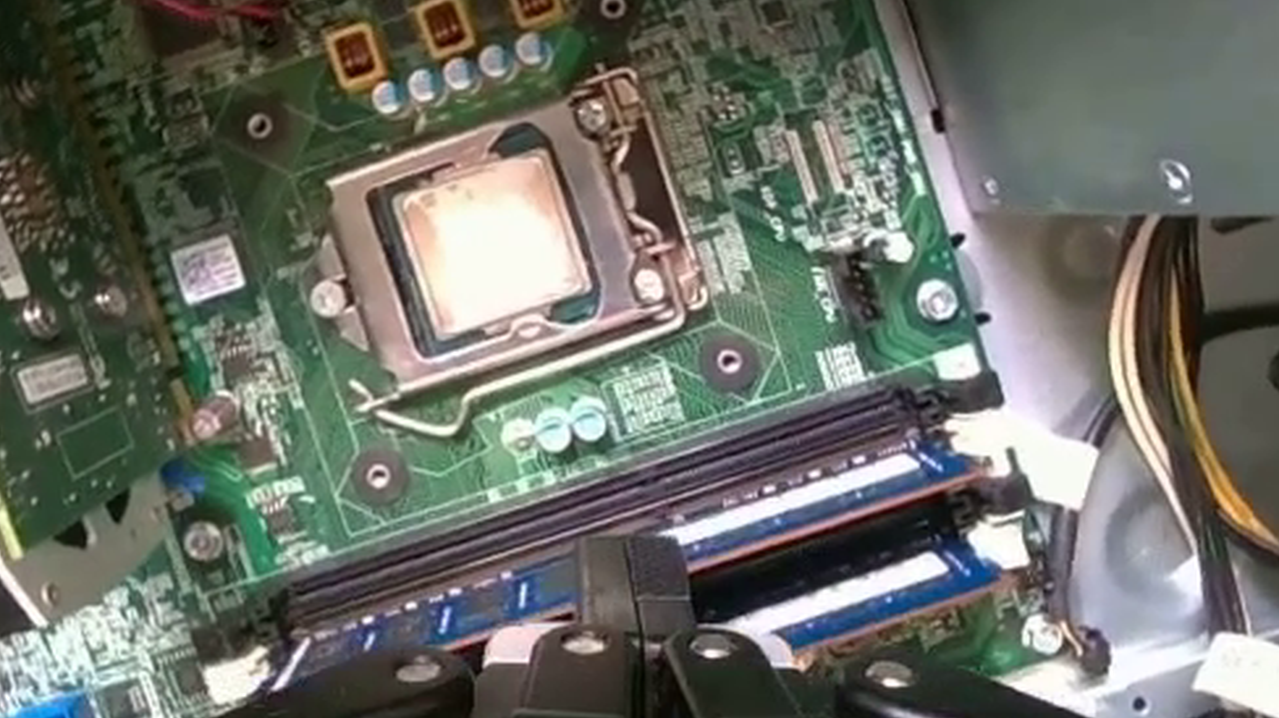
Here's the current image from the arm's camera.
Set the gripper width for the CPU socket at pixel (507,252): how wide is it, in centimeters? roughly 5.1 centimeters
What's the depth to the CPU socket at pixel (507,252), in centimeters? It's roughly 20.5 centimeters from the lens.
